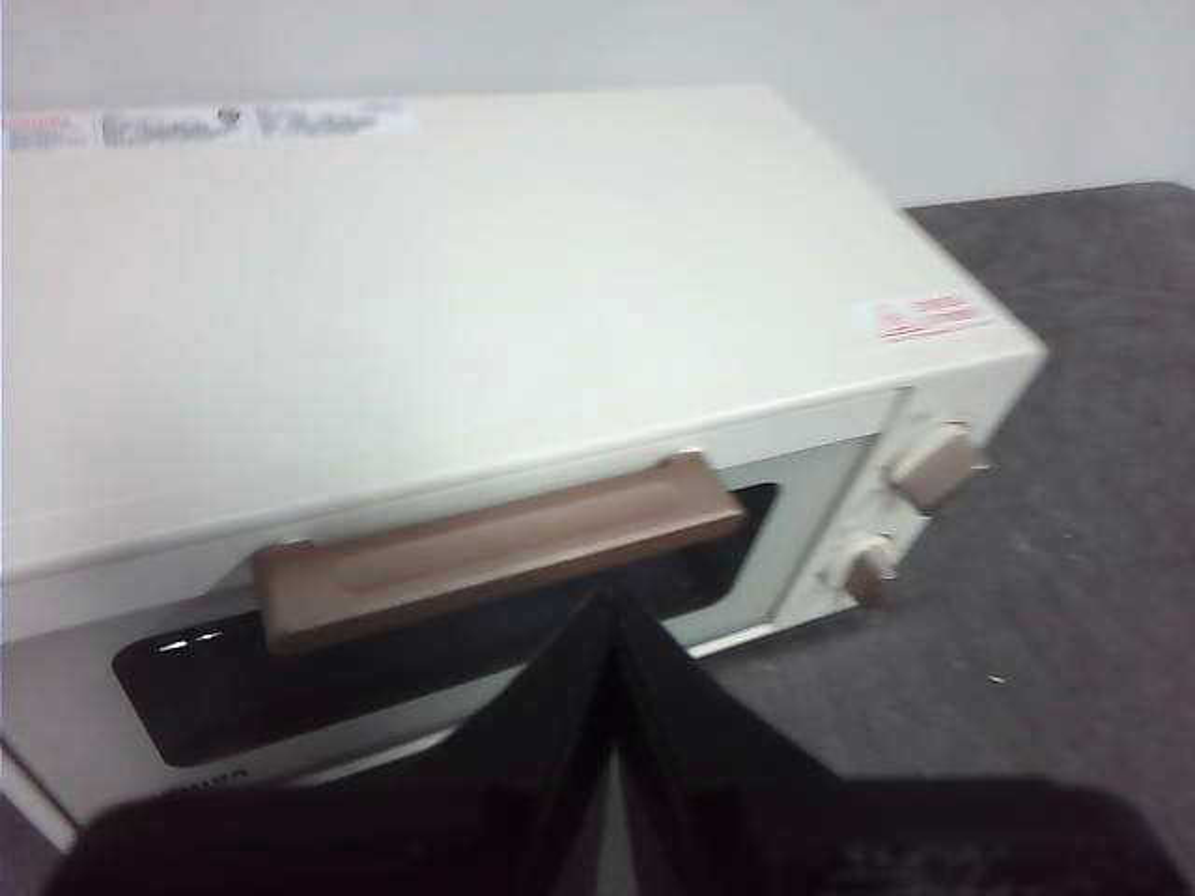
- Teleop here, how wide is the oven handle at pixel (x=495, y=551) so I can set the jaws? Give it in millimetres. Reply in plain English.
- Around 25 mm, I'd say.
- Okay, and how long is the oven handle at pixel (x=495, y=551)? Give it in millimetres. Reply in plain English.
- 132 mm, roughly.
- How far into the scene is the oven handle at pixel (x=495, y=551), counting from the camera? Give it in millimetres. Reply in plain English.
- About 227 mm.
